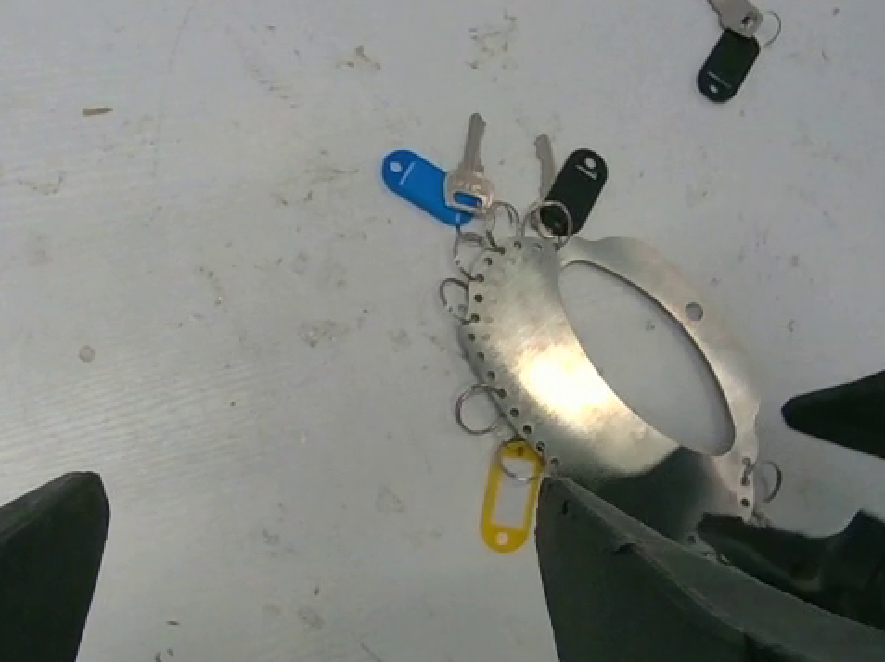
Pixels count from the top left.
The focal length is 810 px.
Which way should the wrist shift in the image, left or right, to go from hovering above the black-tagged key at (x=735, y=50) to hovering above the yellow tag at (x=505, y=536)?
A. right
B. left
B.
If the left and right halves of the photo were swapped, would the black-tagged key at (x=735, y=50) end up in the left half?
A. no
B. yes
B.
